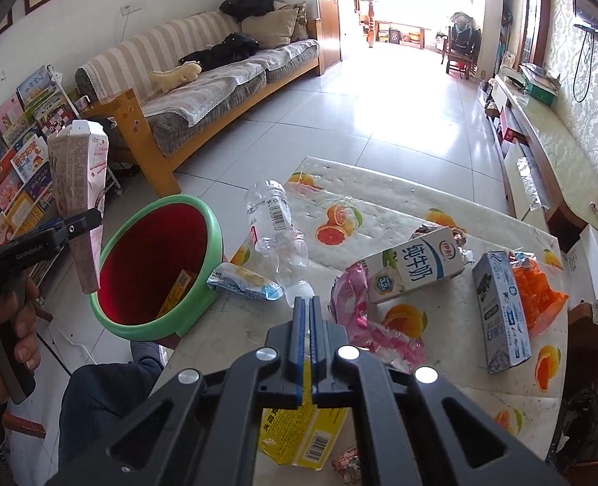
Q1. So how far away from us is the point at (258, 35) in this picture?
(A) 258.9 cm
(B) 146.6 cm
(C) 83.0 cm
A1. (B) 146.6 cm

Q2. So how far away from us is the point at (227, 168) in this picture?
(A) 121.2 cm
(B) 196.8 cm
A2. (A) 121.2 cm

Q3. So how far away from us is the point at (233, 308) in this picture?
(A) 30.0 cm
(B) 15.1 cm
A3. (A) 30.0 cm

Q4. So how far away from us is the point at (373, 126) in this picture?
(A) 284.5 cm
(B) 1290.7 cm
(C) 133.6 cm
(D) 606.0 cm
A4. (C) 133.6 cm

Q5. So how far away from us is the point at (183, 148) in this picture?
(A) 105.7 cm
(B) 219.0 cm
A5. (A) 105.7 cm

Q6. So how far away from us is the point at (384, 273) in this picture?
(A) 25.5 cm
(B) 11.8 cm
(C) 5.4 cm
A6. (A) 25.5 cm

